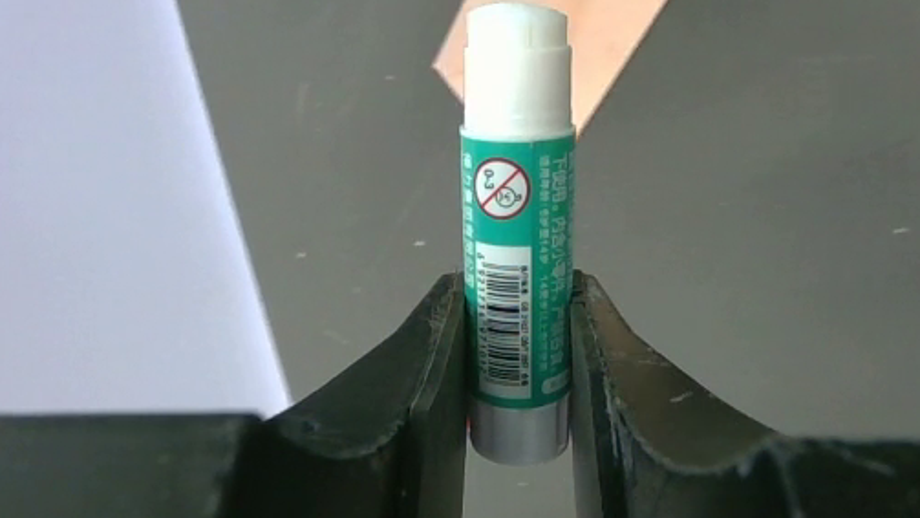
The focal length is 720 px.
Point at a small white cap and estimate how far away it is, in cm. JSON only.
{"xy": [516, 96], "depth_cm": 11.3}
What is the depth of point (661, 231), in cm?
33.9
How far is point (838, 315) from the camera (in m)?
0.281
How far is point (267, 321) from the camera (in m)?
0.711
